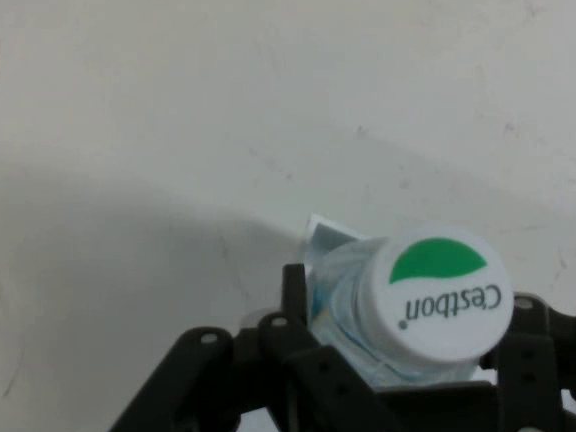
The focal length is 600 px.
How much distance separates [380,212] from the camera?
31.6cm

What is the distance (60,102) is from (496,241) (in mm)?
242

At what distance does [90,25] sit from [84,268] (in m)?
0.14

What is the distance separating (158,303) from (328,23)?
184 millimetres

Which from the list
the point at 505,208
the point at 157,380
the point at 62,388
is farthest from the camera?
the point at 505,208

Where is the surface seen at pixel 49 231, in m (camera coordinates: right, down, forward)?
(-0.121, 0.008, 0.307)

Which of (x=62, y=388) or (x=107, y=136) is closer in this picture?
(x=62, y=388)

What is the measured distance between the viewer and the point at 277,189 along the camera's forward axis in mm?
318

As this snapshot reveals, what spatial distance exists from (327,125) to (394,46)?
0.06 m

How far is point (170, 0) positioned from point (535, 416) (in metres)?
0.31

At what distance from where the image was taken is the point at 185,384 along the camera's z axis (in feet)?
0.39

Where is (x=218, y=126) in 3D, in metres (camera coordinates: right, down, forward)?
(-0.038, -0.049, 0.327)

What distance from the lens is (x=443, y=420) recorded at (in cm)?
10.9

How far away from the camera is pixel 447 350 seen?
133mm

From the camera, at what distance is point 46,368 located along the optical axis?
28.9 centimetres

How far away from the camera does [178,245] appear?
307mm

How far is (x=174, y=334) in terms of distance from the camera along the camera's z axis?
0.964ft

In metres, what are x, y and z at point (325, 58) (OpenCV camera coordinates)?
(0.021, -0.089, 0.343)

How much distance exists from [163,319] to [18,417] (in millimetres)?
79

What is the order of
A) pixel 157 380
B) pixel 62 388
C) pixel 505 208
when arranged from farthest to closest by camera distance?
pixel 505 208 > pixel 62 388 > pixel 157 380

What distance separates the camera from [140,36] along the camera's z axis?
34.2cm

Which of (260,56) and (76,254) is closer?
(76,254)
